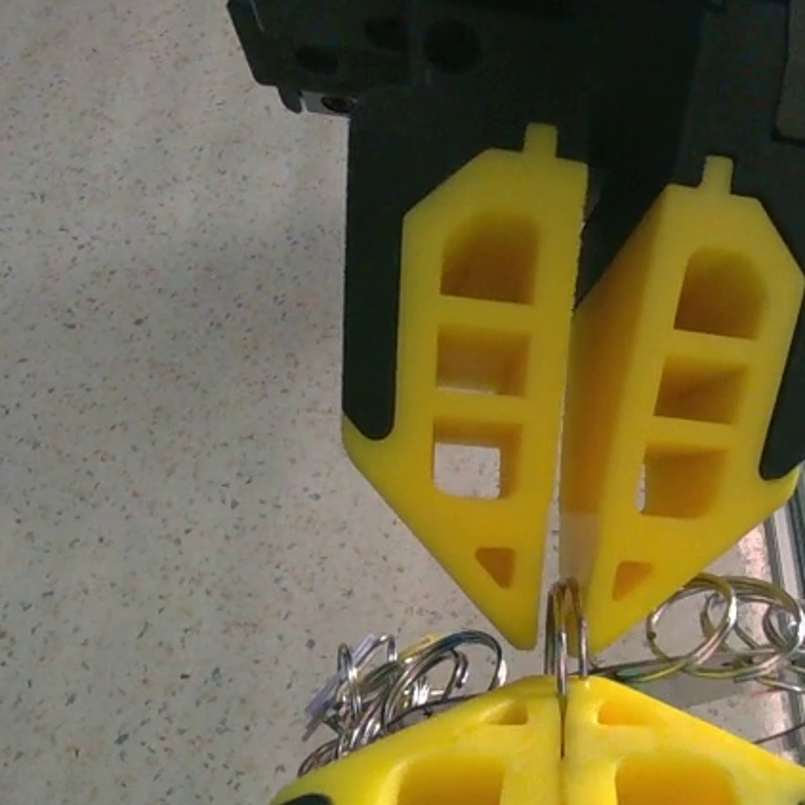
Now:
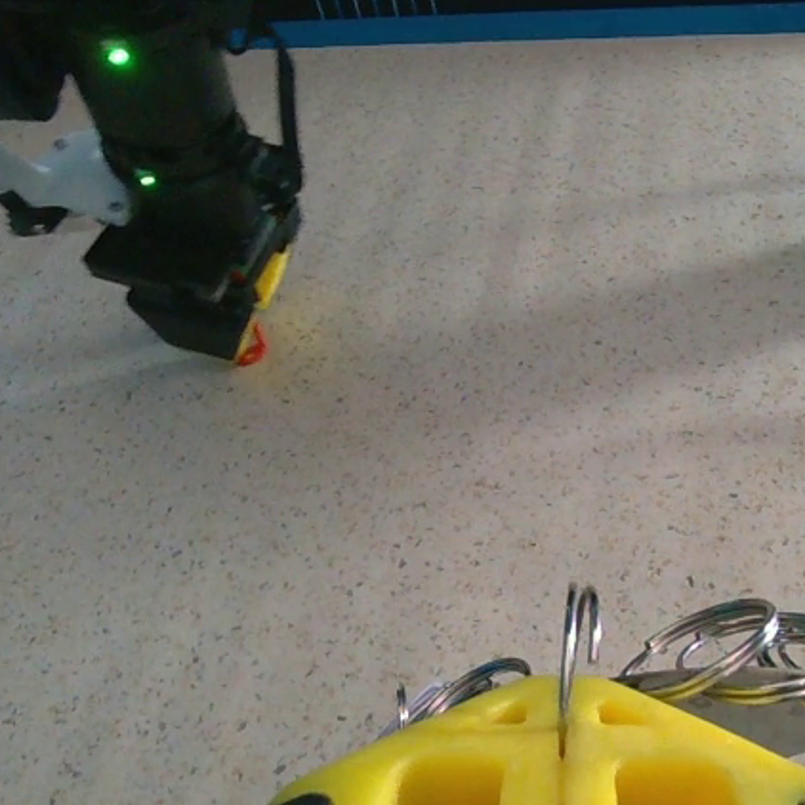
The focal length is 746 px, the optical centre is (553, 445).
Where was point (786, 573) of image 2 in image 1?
hidden
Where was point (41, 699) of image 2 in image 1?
out of view
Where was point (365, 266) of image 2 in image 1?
[149, 155]
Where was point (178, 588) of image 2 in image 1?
out of view
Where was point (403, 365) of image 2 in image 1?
[209, 277]
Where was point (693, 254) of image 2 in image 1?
hidden
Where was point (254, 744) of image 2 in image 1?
[88, 717]
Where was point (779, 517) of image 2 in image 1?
hidden
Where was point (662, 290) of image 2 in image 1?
hidden
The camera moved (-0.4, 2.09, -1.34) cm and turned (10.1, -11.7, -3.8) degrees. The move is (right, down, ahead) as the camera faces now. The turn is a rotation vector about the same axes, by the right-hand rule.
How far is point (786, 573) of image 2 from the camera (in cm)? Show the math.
Same point in image 1: hidden, so can't triangulate
Estimated depth ≈ 32.0 cm
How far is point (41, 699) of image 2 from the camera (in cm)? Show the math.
Same point in image 1: out of view, so can't triangulate
Estimated depth ≈ 32.1 cm
